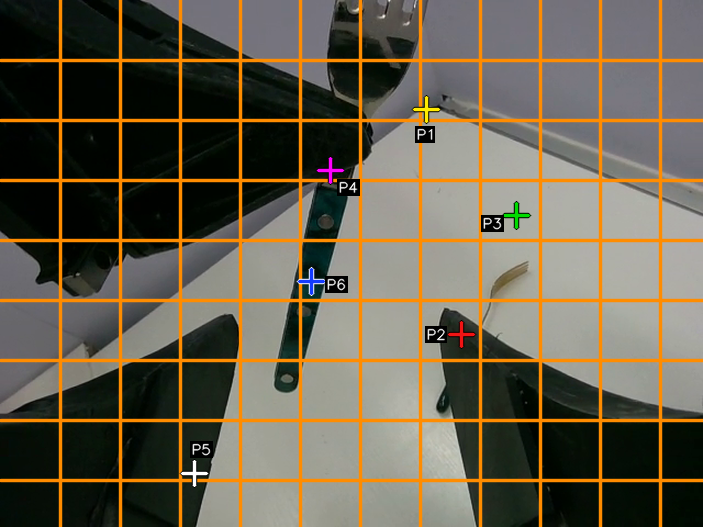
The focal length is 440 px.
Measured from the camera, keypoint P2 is twelve centimetres away.
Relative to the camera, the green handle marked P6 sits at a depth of seventeen centimetres.
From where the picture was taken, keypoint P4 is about fourteen centimetres away.
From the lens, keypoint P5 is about eleven centimetres away.
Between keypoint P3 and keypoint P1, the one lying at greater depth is keypoint P1.
